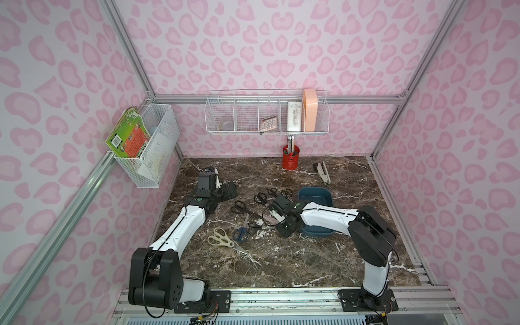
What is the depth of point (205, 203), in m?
0.621
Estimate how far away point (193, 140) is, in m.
1.186
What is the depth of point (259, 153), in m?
1.263
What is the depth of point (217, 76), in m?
0.915
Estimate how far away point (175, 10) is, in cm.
73.5
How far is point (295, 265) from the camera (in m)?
0.837
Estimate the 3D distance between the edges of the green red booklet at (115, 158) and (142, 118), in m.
0.187
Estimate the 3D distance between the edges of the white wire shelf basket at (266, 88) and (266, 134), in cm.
23.4
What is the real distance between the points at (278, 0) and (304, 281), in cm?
104.7
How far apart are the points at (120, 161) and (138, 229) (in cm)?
35.1
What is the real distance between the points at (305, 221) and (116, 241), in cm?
70.2
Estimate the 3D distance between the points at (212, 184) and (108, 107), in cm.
47.0
